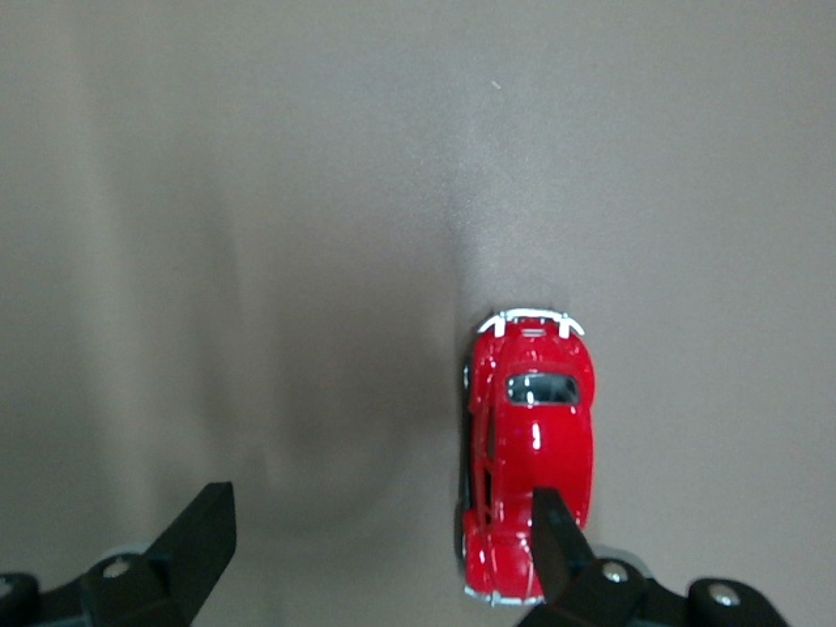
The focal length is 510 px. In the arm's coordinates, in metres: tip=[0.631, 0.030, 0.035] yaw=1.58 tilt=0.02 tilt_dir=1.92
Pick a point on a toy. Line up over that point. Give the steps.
Toy: at (529, 378)
Where the gripper would land: (391, 454)
Gap right in the picture ≈ 0.049 m
Gap up in the picture ≈ 0.037 m
Picture right, in the arm's axes = (cos(yaw), sin(yaw)) = (cos(1.58), sin(1.58)) = (-0.009, 1.000)
Picture up, in the arm's axes = (-sin(yaw), cos(yaw)) = (-1.000, -0.009)
Move = gap right × picture right + gap up × picture up = 0.049 × (-0.009, 1.000) + 0.037 × (-1.000, -0.009) = (-0.037, 0.049) m
New position = tip + move = (0.631, 0.030) + (-0.037, 0.049) = (0.594, 0.079) m
Distance to move = √((-0.037)² + 0.049²) = 0.061 m
Lined up before moving (within 0.02 m)? 0.061 ≥ 0.02, so no
